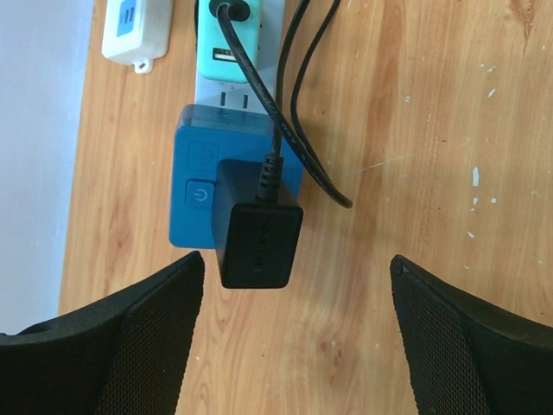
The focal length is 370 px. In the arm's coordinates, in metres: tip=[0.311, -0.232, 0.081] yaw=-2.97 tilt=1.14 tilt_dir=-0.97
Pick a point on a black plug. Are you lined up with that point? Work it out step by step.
Black plug: at (257, 225)
Going straight down, the gripper lands at: (296, 257)
Offset right in the image ≈ 0.004 m
Offset up in the image ≈ 0.011 m
Image right, in the arm's axes = (cos(yaw), sin(yaw)) = (cos(-2.97), sin(-2.97)) = (-0.985, -0.171)
Image up, in the arm's axes = (-sin(yaw), cos(yaw)) = (0.171, -0.985)
Move = offset right × image right + offset up × image up = 0.004 × (-0.985, -0.171) + 0.011 × (0.171, -0.985) = (-0.002, -0.012) m
Goal = tip + move = (0.311, -0.232) + (-0.002, -0.012) = (0.309, -0.244) m
Length of the move = √((-0.002)² + (-0.012)²) = 0.012 m
Lined up (within 0.02 m)? 0.012 < 0.02, so yes
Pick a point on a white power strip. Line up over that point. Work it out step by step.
White power strip: at (136, 26)
Going straight down, the gripper lands at: (296, 257)
Offset right in the image ≈ -0.218 m
Offset up in the image ≈ 0.198 m
Image right, in the arm's axes = (cos(yaw), sin(yaw)) = (cos(-2.97), sin(-2.97)) = (-0.985, -0.171)
Image up, in the arm's axes = (-sin(yaw), cos(yaw)) = (0.171, -0.985)
Move = offset right × image right + offset up × image up = -0.218 × (-0.985, -0.171) + 0.198 × (0.171, -0.985) = (0.249, -0.158) m
Goal = tip + move = (0.311, -0.232) + (0.249, -0.158) = (0.560, -0.390) m
Length of the move = √(0.249² + (-0.158)²) = 0.295 m
Lined up to begin with (within 0.02 m)? 0.295 ≥ 0.02, so no
